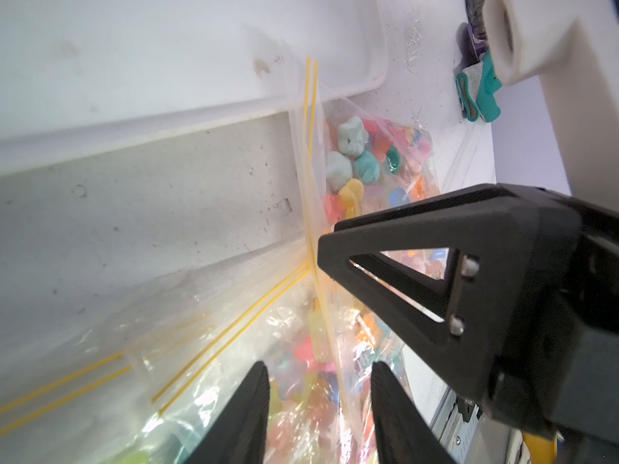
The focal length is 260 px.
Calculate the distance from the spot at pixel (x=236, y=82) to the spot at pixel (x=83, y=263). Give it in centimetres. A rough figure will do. Looks like 10 centimetres.
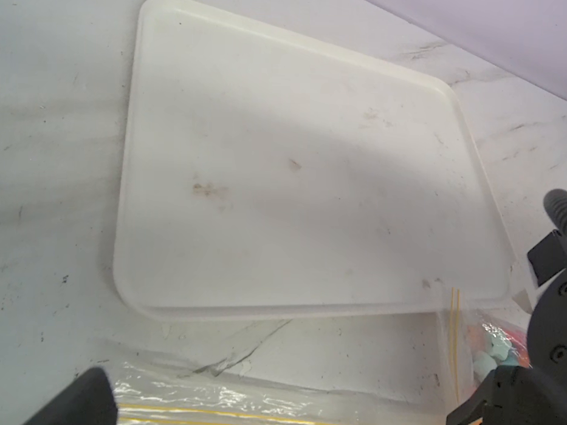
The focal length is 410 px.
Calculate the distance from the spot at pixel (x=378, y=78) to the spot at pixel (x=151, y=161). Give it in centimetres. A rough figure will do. Looks like 28 centimetres.
